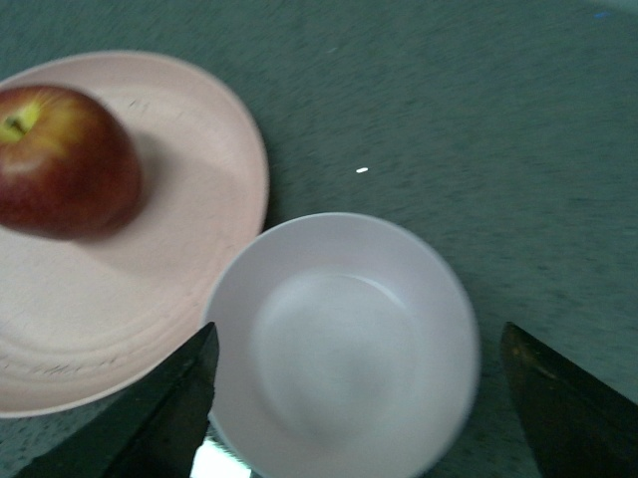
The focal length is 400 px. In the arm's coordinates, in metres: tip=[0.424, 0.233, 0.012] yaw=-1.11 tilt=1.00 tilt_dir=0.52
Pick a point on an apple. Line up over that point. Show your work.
Apple: pixel (70, 161)
Where the gripper would land: (350, 390)
Error right in the image ~ -0.130 m
Error up in the image ~ 0.091 m
Image right, in the arm's axes = (cos(yaw), sin(yaw)) = (cos(-1.11), sin(-1.11)) = (0.445, -0.896)
Image up, in the arm's axes = (-sin(yaw), cos(yaw)) = (0.896, 0.445)
Move = error right * image right + error up * image up = -0.130 * (0.445, -0.896) + 0.091 * (0.896, 0.445) = (0.024, 0.157) m
Goal = tip + move = (0.424, 0.233) + (0.024, 0.157) = (0.448, 0.390) m
Distance to move = sqrt(0.024**2 + 0.157**2) = 0.159 m
Lined up before moving (within 0.02 m)? 0.159 >= 0.02, so no
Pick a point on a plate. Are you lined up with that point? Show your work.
Plate: pixel (94, 313)
Where the gripper would land: (350, 390)
Error right in the image ~ -0.145 m
Error up in the image ~ 0.040 m
Image right, in the arm's axes = (cos(yaw), sin(yaw)) = (cos(-1.11), sin(-1.11)) = (0.445, -0.896)
Image up, in the arm's axes = (-sin(yaw), cos(yaw)) = (0.896, 0.445)
Move = error right * image right + error up * image up = -0.145 * (0.445, -0.896) + 0.040 * (0.896, 0.445) = (-0.029, 0.148) m
Goal = tip + move = (0.424, 0.233) + (-0.029, 0.148) = (0.395, 0.381) m
Distance to move = sqrt((-0.029)**2 + 0.148**2) = 0.151 m
Lined up (within 0.02 m)? 0.151 >= 0.02, so no
